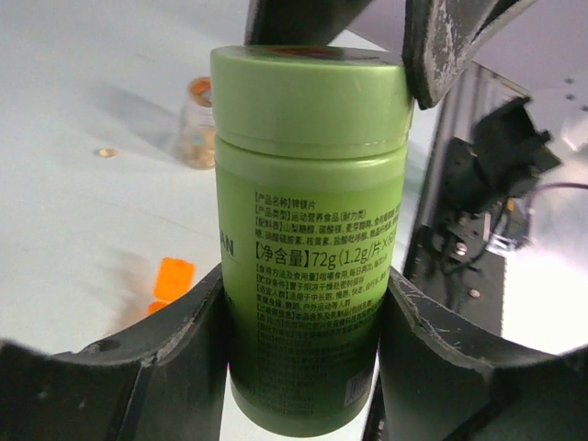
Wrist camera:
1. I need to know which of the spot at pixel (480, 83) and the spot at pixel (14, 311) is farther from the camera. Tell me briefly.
Farther: the spot at pixel (480, 83)
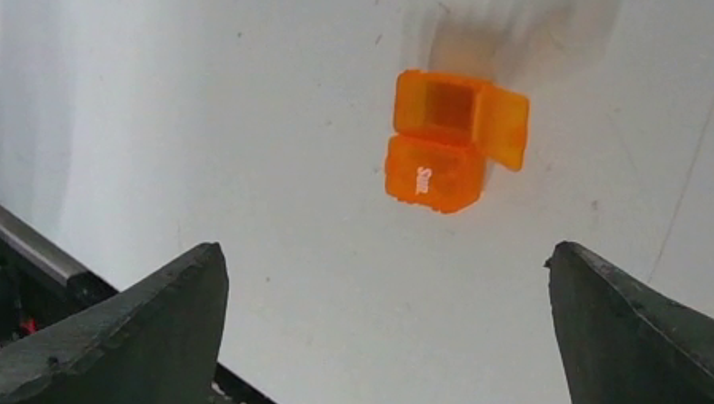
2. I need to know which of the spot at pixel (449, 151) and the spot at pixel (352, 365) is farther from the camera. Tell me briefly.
Farther: the spot at pixel (352, 365)
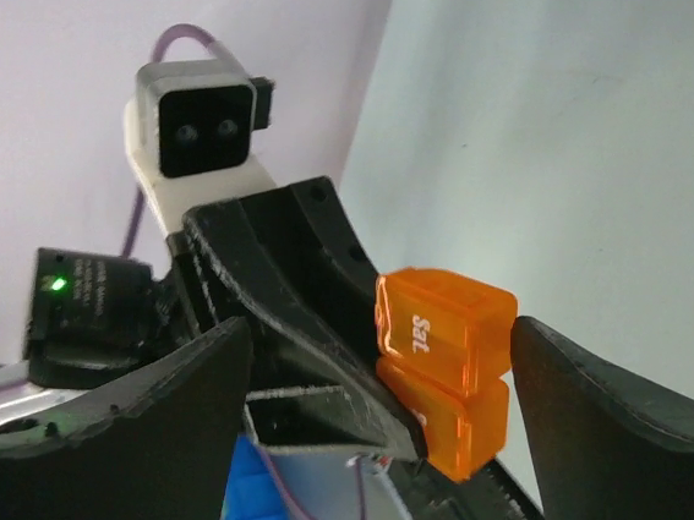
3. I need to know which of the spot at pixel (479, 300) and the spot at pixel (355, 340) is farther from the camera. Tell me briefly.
Farther: the spot at pixel (355, 340)
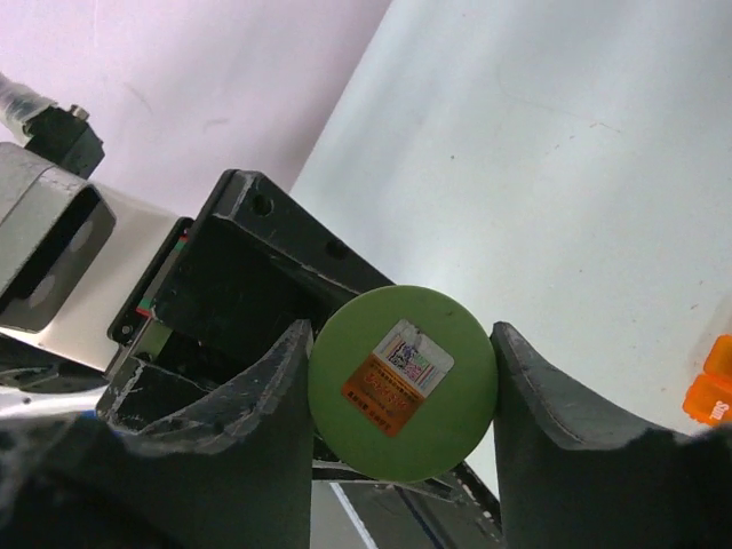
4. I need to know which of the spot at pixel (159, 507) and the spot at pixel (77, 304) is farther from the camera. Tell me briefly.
Farther: the spot at pixel (77, 304)
